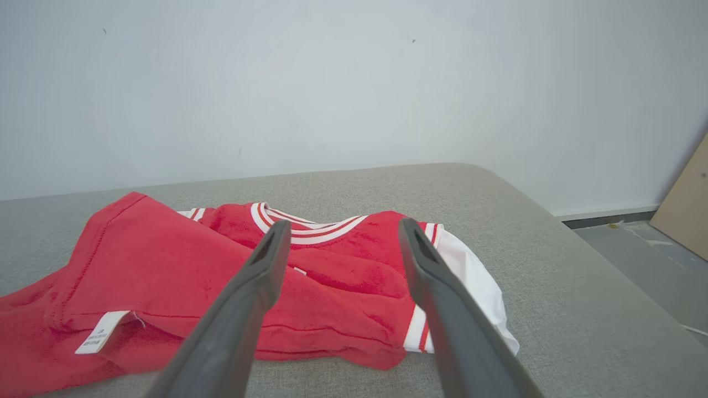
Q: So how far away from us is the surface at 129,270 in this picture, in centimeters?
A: 20.8 cm or so.
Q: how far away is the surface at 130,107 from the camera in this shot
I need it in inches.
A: Looks like 20.9 in.
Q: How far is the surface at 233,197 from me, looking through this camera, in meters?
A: Roughly 0.400 m from the viewpoint.
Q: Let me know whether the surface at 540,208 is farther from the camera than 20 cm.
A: yes
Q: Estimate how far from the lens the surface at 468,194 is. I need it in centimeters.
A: That's 41.0 cm.
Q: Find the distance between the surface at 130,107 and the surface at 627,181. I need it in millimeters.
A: They're about 1360 mm apart.
